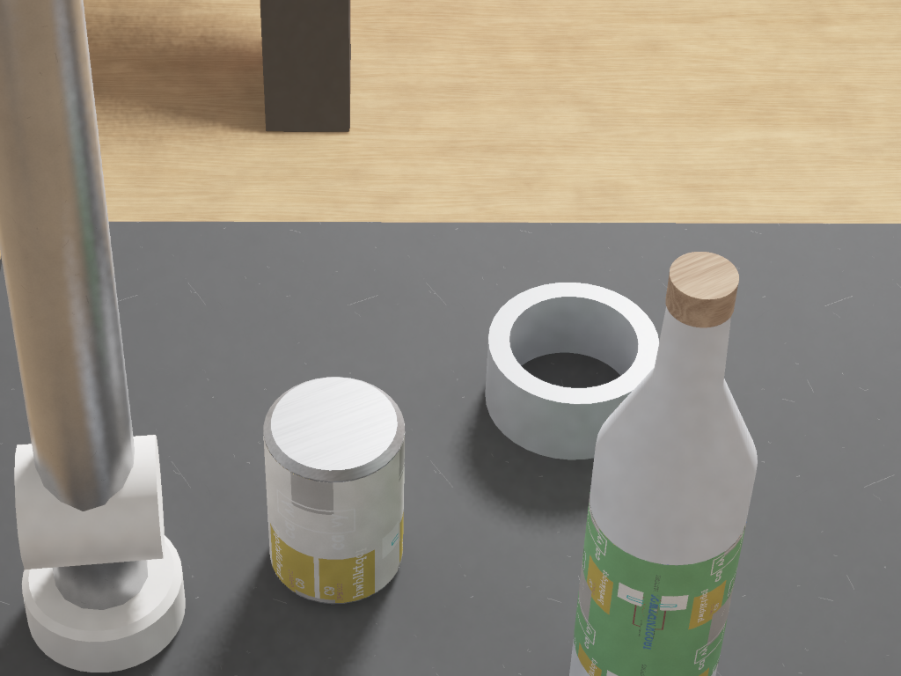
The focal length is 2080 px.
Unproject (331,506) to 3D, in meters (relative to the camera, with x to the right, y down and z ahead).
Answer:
(-0.062, 0.087, 1.078)

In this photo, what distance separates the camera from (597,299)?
124.7 cm

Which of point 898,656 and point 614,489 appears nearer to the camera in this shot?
point 614,489

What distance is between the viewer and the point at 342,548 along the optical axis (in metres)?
1.103

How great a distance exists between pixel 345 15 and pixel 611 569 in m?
1.514

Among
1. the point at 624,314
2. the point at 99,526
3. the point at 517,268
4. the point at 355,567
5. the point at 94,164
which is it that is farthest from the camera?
the point at 517,268

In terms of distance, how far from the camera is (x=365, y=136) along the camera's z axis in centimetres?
254.0

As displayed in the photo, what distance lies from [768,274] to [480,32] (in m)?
1.413

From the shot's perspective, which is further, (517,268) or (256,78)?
(256,78)

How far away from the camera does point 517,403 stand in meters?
1.205

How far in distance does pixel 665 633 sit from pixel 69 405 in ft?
1.009

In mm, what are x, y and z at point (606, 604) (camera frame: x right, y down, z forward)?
(76, 130, 1015)

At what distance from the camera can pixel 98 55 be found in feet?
8.660

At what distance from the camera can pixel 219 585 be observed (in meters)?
1.148

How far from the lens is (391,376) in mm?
1265

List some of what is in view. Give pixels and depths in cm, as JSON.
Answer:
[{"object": "bottle", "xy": [669, 496], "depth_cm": 94.7}]

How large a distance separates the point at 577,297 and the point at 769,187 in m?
1.292

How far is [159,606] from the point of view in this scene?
3.590 ft
